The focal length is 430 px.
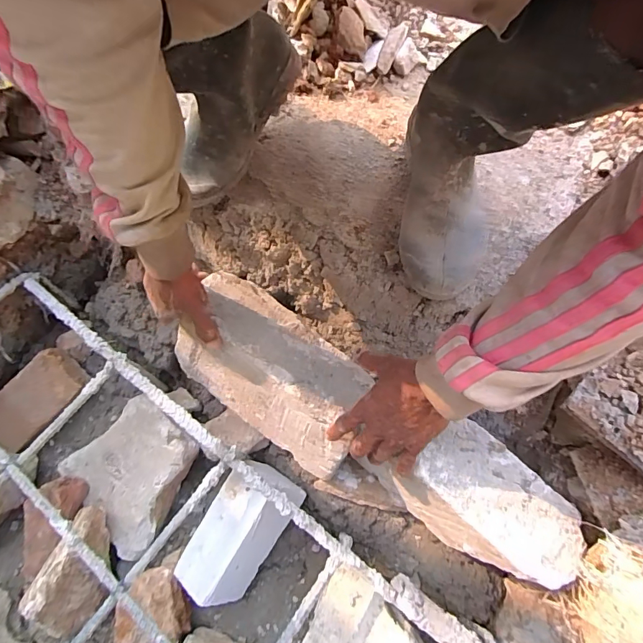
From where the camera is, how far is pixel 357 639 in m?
0.606

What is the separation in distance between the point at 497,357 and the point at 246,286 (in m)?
0.370

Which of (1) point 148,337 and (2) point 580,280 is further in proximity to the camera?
(1) point 148,337

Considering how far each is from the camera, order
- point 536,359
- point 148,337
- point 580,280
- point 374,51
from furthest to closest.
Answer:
point 148,337 > point 374,51 > point 536,359 > point 580,280

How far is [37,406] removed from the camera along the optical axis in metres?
0.753

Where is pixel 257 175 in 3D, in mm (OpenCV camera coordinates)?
(-95, -216, 632)

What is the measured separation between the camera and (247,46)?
1.638 feet

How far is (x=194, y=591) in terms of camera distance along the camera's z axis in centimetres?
64.1

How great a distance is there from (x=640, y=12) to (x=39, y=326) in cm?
97.9

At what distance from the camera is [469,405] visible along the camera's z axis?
385mm

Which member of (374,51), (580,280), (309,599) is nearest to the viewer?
(580,280)

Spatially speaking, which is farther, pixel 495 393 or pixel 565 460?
pixel 565 460

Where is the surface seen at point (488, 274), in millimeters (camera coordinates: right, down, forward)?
(215, -61, 551)

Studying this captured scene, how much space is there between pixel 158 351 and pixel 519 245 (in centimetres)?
61.7

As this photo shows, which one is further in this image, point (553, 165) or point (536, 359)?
point (553, 165)

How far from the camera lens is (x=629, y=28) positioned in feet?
0.825

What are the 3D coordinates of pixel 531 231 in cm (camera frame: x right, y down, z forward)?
(27.8, -12.0, 56.6)

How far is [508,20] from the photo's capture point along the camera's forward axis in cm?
30.2

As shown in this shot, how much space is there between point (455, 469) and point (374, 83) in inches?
23.14

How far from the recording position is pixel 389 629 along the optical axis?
0.603 m

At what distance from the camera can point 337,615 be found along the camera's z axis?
622 mm

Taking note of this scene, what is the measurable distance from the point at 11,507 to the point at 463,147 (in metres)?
0.912

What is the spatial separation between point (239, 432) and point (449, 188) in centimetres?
52.9
